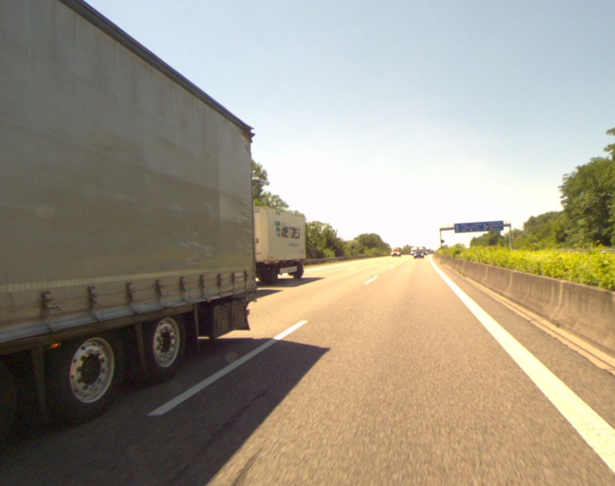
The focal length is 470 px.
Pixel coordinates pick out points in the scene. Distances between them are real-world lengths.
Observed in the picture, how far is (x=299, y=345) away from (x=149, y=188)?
3.93 m

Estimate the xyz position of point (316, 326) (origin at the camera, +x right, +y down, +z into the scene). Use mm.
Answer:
(273, 1867, 10506)

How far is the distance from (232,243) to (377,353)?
296cm

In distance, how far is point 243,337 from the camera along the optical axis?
991 centimetres

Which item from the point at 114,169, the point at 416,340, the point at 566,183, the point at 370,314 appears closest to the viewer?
the point at 114,169

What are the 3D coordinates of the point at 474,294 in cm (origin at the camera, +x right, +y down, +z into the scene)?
(589, 183, 1560)

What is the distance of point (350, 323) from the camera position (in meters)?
10.7

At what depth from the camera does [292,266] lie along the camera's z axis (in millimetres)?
28495

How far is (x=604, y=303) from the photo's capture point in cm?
609

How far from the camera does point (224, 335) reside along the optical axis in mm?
7728

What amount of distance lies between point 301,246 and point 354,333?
19712mm

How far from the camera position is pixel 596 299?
644 cm

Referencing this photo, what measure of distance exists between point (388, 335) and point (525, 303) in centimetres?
421

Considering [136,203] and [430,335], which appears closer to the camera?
[136,203]

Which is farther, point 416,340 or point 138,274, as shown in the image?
point 416,340

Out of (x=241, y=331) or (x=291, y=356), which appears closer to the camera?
(x=291, y=356)

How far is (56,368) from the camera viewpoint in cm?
465

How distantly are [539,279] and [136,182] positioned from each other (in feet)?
29.2

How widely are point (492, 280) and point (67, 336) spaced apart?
15.1 m

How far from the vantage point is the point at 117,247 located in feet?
17.4

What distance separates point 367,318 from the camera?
1142cm

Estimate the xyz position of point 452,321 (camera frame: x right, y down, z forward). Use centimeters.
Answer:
(330, 180, 1013)

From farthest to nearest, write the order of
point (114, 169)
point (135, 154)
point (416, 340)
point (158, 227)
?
point (416, 340) > point (158, 227) > point (135, 154) > point (114, 169)
